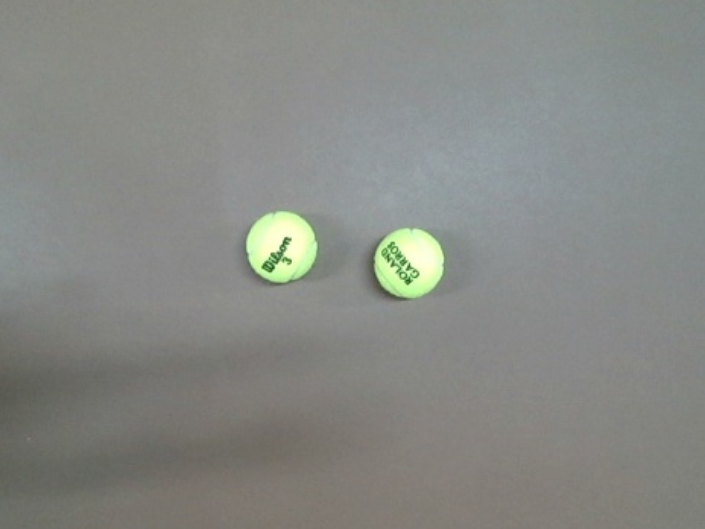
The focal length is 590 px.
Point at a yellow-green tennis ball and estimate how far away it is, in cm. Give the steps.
Position in the image: (407, 260)
Edge pixels: (408, 228), (408, 297)
Span in the image = 297 - 228 = 69 px
Actual span ≈ 6.5 cm
Distance from the camera = focal length * actual span / span in the image = 590 * 6.5 / 69 = 55.6 cm
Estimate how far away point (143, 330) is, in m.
0.625
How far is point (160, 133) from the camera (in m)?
0.591
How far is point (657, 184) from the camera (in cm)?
60.1
